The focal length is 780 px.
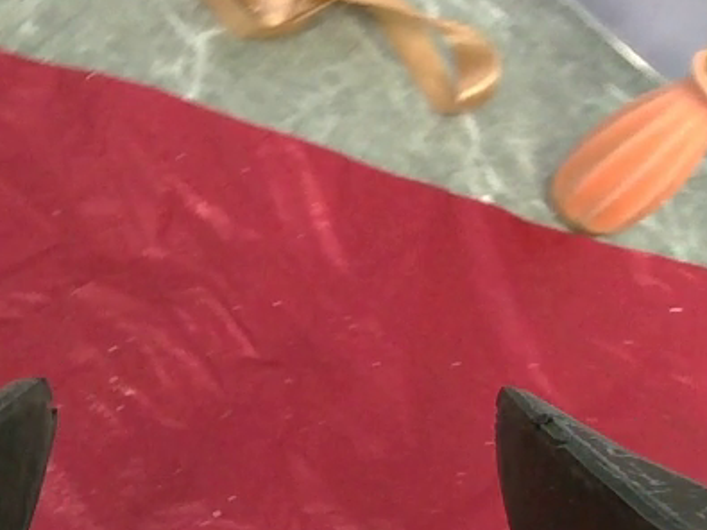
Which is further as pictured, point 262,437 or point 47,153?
point 47,153

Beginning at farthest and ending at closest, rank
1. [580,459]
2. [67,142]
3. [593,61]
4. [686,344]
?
1. [593,61]
2. [686,344]
3. [67,142]
4. [580,459]

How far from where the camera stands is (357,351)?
1.327 feet

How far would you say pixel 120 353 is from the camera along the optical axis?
0.362 metres

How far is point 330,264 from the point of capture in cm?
42.1

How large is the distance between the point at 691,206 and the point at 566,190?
0.122m

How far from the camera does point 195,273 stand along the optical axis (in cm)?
39.2

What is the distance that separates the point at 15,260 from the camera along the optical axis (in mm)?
365

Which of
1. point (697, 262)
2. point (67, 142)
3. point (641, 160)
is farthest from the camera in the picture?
point (697, 262)

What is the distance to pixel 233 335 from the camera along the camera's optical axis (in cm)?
38.6

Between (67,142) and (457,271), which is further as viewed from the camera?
(457,271)

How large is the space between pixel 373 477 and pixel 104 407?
13.4 cm

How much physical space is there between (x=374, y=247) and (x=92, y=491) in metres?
0.195

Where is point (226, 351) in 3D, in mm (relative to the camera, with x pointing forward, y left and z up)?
(381, 64, -44)

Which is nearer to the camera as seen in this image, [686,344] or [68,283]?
[68,283]

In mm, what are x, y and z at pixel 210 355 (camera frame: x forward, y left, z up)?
(377, 71, -45)

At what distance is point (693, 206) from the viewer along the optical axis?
0.543 metres

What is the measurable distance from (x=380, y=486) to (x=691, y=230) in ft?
0.964

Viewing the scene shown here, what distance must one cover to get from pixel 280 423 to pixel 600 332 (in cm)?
20.1

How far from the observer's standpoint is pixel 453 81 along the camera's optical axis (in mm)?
493

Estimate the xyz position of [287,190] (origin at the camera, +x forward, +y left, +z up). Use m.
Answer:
(0.426, 0.037, 0.040)

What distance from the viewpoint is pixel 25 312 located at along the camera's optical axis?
356 millimetres

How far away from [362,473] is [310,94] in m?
0.230
